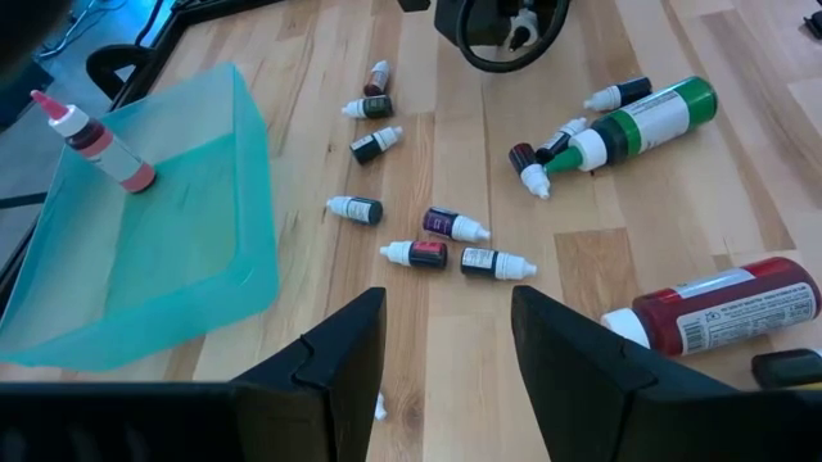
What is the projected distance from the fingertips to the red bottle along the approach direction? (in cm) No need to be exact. 9 centimetres
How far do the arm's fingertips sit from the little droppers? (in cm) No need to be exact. 19 centimetres
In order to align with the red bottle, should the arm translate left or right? Right
